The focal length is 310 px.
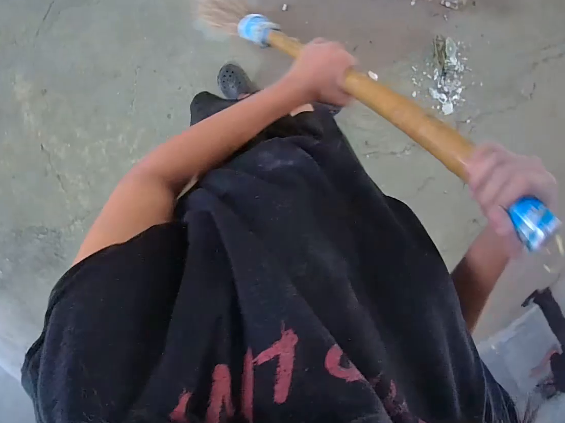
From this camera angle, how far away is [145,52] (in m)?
0.996

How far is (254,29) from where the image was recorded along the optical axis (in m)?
0.564

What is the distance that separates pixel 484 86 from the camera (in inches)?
48.43

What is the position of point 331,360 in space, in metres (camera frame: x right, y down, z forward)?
(0.024, 0.073, 0.140)

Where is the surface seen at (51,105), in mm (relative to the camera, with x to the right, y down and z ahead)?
(-973, -424, 998)

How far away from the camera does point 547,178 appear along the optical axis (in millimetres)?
178

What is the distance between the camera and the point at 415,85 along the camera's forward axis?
1210mm

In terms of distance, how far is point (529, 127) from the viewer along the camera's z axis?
1374mm

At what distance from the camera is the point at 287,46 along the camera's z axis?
0.497m

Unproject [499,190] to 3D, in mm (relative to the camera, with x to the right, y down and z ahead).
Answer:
(166, -11, 197)

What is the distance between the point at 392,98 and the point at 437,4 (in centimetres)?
117.7

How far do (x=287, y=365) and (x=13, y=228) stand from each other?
1.728 m

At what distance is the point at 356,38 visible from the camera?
108.0cm

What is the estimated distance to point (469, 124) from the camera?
4.379 feet

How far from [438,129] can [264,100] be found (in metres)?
0.192
